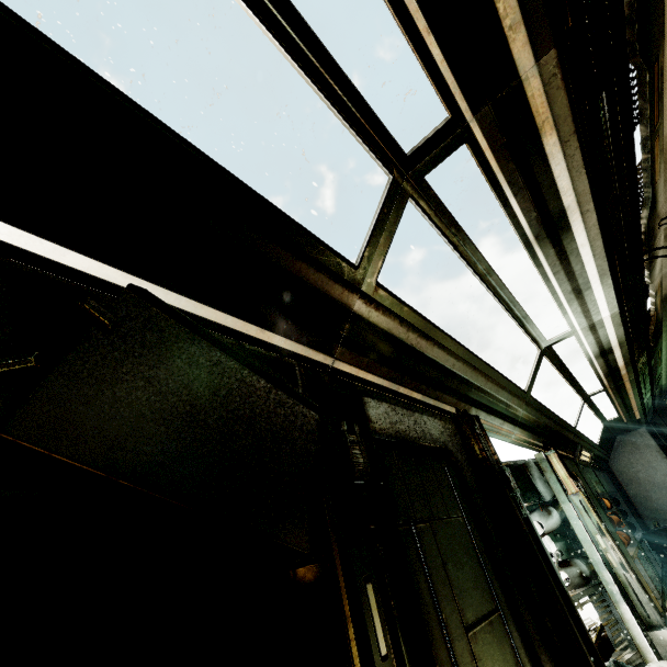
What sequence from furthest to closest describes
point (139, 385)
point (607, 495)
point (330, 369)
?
point (607, 495)
point (330, 369)
point (139, 385)

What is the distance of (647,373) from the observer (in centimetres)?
756

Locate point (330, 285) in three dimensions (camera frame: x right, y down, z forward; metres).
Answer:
(-0.02, -0.26, 1.90)

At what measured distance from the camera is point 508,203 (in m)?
2.47

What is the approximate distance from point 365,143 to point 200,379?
1.47 metres

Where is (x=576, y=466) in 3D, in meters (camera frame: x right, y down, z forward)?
(4.68, 2.57, 6.77)

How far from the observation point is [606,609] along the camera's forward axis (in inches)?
201

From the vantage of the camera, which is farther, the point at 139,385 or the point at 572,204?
the point at 572,204

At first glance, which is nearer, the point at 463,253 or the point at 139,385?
the point at 139,385

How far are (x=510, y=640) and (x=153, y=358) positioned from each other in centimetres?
250

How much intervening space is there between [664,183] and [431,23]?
359 centimetres

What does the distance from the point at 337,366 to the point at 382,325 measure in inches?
17.1

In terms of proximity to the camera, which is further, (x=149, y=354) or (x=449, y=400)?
(x=449, y=400)

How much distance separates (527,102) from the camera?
1.91 meters

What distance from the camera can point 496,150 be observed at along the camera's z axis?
6.92 ft

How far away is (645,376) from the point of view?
24.7 feet

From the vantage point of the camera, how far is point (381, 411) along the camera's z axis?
88.6 inches

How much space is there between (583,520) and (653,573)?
484cm

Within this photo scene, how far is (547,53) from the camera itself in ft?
5.68

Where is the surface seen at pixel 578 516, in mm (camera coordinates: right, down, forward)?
(3784, 2820, 5425)

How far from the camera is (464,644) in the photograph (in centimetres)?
171

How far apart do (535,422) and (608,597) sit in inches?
108

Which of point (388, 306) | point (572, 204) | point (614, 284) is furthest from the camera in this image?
point (614, 284)
